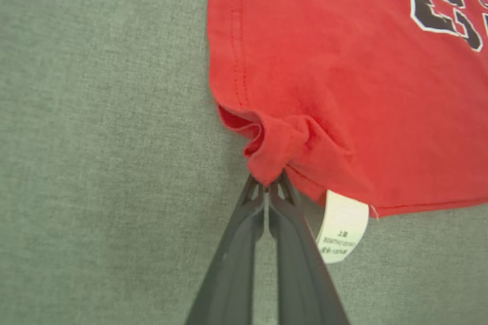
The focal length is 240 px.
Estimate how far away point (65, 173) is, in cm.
9.0
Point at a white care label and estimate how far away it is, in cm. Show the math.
Position in the image: (342, 226)
Endpoints: (335, 262), (349, 198)
Apparent size = √((349 - 335)² + (262 - 198)²) = 66 px
Real size ≈ 2.9 cm
Distance from the camera = focal length × real size / apparent size = 240 × 2.9 / 66 = 10.5 cm
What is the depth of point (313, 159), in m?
0.101
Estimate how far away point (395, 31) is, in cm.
15.2
